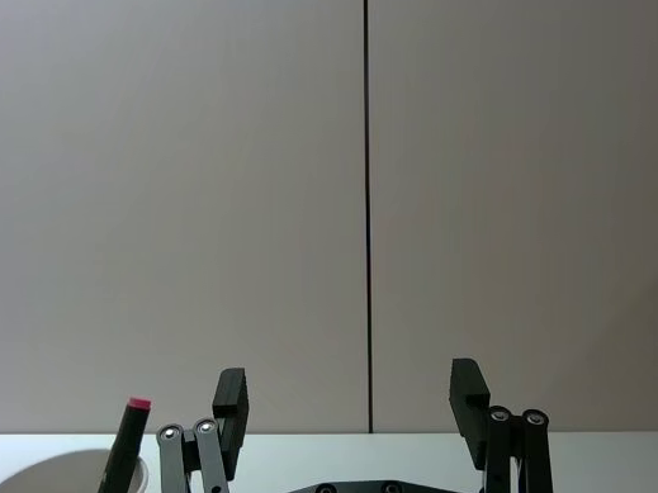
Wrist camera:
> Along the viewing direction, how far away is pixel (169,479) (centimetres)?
It's about 14.1 centimetres away.
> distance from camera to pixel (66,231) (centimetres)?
I'd say 51.6 centimetres.
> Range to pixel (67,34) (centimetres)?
47.8 centimetres or so.
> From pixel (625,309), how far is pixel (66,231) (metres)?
About 0.576 metres.
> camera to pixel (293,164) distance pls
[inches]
It's about 19.4 inches away.
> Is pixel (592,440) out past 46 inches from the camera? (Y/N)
N
